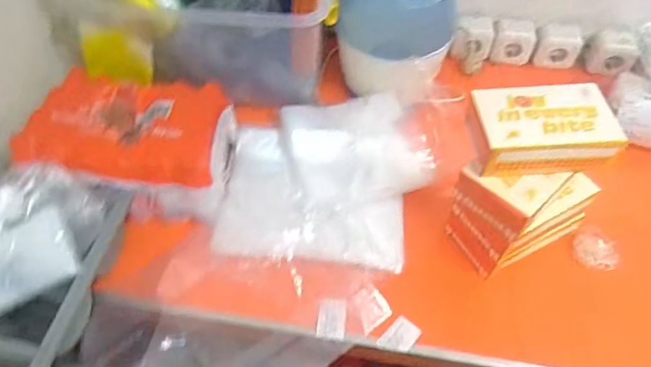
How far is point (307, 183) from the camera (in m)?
0.830
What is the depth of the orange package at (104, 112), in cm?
82.3
